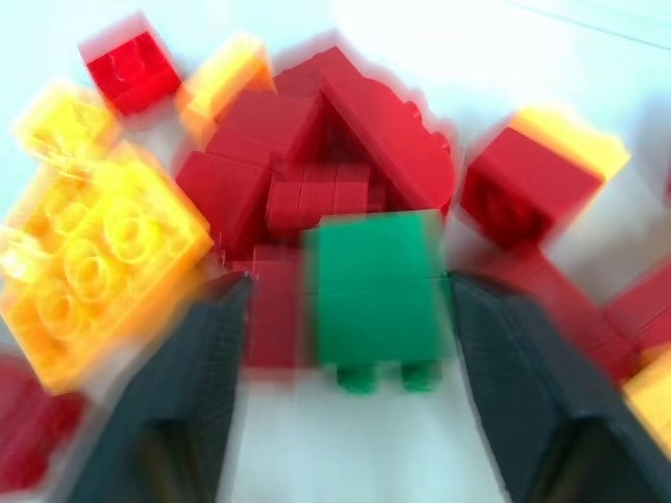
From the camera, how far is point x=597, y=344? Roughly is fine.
0.10 meters

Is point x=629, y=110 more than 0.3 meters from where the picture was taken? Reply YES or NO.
NO

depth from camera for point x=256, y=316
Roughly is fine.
0.11 meters

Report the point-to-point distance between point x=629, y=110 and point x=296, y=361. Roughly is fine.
0.14 meters

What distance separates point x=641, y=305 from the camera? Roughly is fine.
0.10 meters

